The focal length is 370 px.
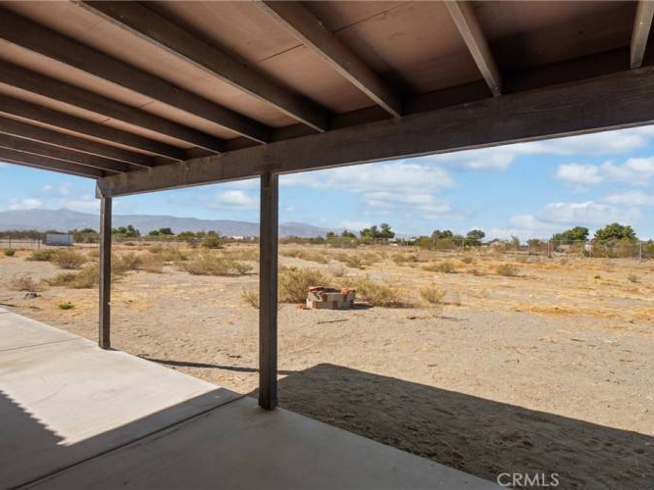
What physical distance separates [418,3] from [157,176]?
12.9ft

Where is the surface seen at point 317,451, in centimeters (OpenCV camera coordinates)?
(-7, 157, 283)

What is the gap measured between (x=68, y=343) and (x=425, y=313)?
7132mm

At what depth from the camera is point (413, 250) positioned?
112ft

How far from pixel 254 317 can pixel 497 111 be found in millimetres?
7437

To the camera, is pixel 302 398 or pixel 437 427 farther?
pixel 302 398

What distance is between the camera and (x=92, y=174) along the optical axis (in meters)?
5.46

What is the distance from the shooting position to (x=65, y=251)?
21943 mm

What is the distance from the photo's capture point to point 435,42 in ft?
6.57

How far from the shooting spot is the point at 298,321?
8.23 meters

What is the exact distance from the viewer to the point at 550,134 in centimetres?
208

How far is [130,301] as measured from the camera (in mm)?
10577

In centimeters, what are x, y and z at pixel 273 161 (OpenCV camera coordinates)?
(-50, -78, 347)

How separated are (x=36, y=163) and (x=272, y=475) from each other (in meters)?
4.85

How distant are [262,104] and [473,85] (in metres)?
1.57

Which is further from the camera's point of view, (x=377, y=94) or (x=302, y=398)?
(x=302, y=398)

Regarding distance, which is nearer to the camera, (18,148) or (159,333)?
(18,148)

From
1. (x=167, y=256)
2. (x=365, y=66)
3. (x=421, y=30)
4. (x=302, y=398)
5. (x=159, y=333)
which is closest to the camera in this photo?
(x=421, y=30)

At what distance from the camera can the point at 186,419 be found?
3295mm

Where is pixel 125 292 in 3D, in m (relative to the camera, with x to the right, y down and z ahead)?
(-6.41, 1.51, 11.92)

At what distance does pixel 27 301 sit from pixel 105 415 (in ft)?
29.3

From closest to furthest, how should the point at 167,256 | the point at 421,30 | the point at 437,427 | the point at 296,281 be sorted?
1. the point at 421,30
2. the point at 437,427
3. the point at 296,281
4. the point at 167,256

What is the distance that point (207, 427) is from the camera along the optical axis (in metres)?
3.17
